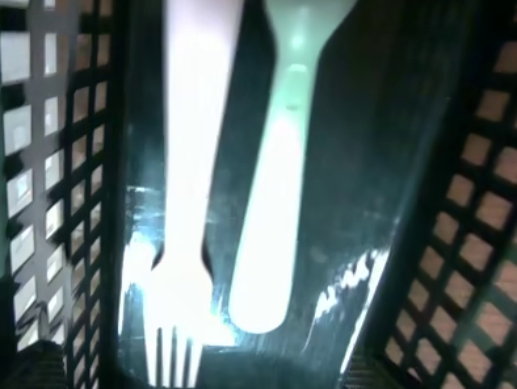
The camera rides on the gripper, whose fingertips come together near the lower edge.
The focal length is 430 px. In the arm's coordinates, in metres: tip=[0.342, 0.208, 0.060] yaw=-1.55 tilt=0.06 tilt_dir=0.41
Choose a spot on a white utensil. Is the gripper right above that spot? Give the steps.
White utensil: at (190, 289)
Going straight down, the gripper lands at: (208, 251)
Offset right in the picture ≈ -0.006 m
Offset up in the picture ≈ -0.016 m
Picture right, in the arm's axes = (cos(yaw), sin(yaw)) = (cos(-1.55), sin(-1.55)) = (0.021, -1.000)
Picture up, in the arm's axes = (-sin(yaw), cos(yaw)) = (1.000, 0.021)
Move = offset right × picture right + offset up × picture up = -0.006 × (0.021, -1.000) + (-0.016) × (1.000, 0.021) = (-0.016, 0.006) m
Target = tip + move = (0.342, 0.208) + (-0.016, 0.006) = (0.326, 0.214) m
Distance to move = √((-0.016)² + 0.006²) = 0.017 m
Lined up (within 0.02 m)? 0.017 < 0.02, so yes
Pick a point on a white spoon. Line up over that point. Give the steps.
White spoon: at (307, 12)
Going straight down, the gripper lands at: (208, 251)
Offset right in the picture ≈ 0.028 m
Offset up in the picture ≈ 0.078 m
Picture right, in the arm's axes = (cos(yaw), sin(yaw)) = (cos(-1.55), sin(-1.55)) = (0.021, -1.000)
Picture up, in the arm's axes = (-sin(yaw), cos(yaw)) = (1.000, 0.021)
Move = offset right × picture right + offset up × picture up = 0.028 × (0.021, -1.000) + 0.078 × (1.000, 0.021) = (0.079, -0.026) m
Target = tip + move = (0.342, 0.208) + (0.079, -0.026) = (0.421, 0.182) m
Distance to move = √(0.079² + (-0.026)²) = 0.083 m
Lined up before the move (within 0.02 m)? 0.083 ≥ 0.02, so no
